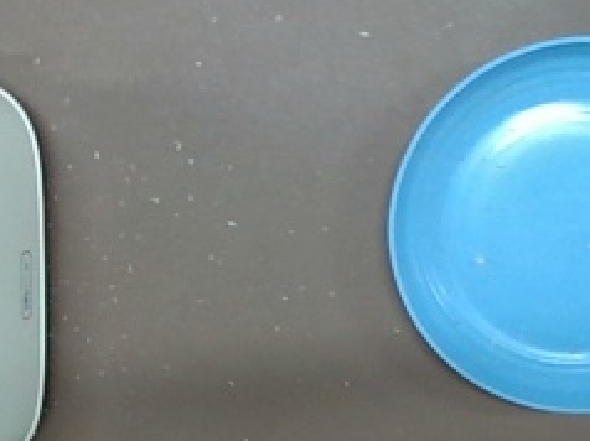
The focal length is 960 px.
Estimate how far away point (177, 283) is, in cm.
56.2
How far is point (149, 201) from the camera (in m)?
0.558
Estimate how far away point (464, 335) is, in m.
0.529
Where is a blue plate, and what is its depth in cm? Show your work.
Position in the image: (583, 211)
Edges: (586, 38), (586, 412)
Apparent size = 412 - 38 = 374 px
Actual size ≈ 19.8 cm
Distance from the camera = focal length · actual size / apparent size = 960 · 19.8 / 374 = 50.8 cm
